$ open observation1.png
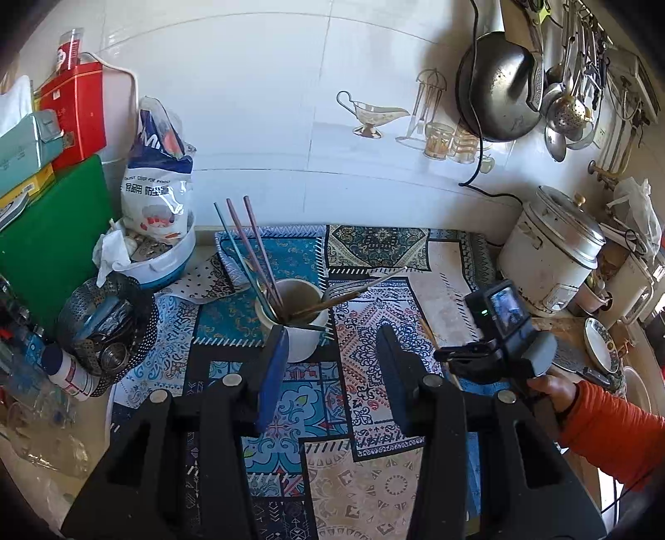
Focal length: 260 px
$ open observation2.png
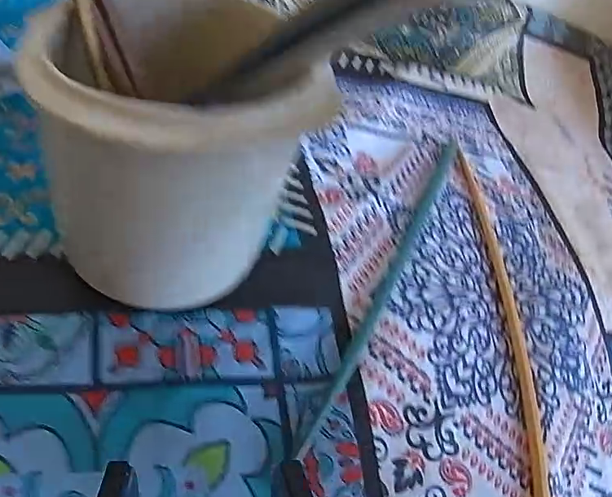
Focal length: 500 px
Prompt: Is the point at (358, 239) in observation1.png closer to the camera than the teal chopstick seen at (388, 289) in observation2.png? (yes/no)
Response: no

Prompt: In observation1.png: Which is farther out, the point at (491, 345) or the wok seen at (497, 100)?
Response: the wok seen at (497, 100)

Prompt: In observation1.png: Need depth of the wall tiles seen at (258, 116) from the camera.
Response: 37.0 centimeters

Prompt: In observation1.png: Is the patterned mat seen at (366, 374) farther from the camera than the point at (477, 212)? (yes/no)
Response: no

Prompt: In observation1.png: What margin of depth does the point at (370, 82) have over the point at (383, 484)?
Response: 11.2 centimeters

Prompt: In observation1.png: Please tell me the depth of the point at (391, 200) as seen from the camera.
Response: 52.0 centimeters

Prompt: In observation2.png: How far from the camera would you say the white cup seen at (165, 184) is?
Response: 12.8 centimeters

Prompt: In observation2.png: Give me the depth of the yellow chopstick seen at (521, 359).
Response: 22.6 centimeters

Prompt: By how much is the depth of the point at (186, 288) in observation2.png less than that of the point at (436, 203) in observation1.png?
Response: 35.8 centimeters

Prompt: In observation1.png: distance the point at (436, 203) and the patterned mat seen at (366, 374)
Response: 39.7 centimeters

